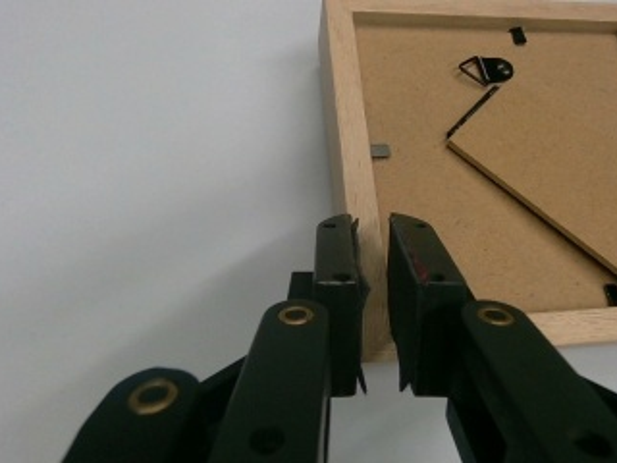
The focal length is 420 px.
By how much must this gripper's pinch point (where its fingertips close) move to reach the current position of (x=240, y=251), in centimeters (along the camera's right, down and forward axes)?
(-3.9, -0.1, 3.2)

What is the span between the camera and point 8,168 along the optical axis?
0.15 metres

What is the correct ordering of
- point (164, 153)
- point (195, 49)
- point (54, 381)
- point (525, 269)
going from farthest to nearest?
point (195, 49)
point (164, 153)
point (54, 381)
point (525, 269)

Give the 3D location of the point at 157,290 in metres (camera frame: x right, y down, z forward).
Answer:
(-0.049, 0.019, 0.138)

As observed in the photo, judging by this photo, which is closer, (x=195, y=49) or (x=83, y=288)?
(x=83, y=288)

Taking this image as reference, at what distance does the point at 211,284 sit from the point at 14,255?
63 mm

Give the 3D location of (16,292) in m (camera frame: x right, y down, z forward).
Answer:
(-0.091, 0.019, 0.134)

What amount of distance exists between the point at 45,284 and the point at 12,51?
0.10 meters

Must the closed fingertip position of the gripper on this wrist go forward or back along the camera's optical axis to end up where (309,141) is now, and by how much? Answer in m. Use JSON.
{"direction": "forward", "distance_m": 0.053}

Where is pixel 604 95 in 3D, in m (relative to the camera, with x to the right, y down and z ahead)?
(0.099, -0.045, 0.134)

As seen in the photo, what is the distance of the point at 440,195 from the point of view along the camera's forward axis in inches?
4.38

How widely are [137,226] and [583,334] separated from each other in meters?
0.14

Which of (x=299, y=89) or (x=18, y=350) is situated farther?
(x=299, y=89)

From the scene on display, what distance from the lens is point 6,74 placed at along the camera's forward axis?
0.17 meters

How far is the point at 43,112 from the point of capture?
6.28 inches

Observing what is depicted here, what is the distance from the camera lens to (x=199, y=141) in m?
0.16

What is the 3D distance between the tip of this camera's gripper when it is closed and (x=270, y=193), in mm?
55

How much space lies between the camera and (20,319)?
0.13 m

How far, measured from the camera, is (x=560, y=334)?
0.10 m

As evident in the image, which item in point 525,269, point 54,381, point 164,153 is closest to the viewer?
point 525,269

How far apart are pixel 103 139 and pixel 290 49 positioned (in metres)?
0.09

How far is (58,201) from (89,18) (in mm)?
86

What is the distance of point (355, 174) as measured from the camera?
0.10 metres

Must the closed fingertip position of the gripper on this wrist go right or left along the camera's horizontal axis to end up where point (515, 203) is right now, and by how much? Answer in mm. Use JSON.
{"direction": "right", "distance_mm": 42}

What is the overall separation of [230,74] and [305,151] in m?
0.05

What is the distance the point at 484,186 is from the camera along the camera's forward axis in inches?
4.50

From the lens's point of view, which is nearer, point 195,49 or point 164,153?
point 164,153
